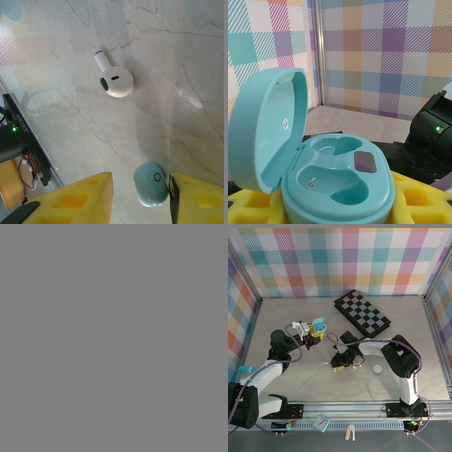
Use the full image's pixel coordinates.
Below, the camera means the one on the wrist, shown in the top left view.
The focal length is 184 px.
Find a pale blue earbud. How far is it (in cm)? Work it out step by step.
Location: (151, 184)
Edge pixels: (136, 188), (165, 180)
Size in pixels = √((165 − 136)² + (188 − 180)²) = 30 px
True size ≈ 1.6 cm
Distance from the camera = focal length × true size ÷ size in pixels = 184 × 1.6 ÷ 30 = 9.8 cm
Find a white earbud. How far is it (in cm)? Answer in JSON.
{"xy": [114, 79], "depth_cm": 8.4}
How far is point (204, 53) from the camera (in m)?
0.063
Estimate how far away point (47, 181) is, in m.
0.310
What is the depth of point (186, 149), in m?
0.081
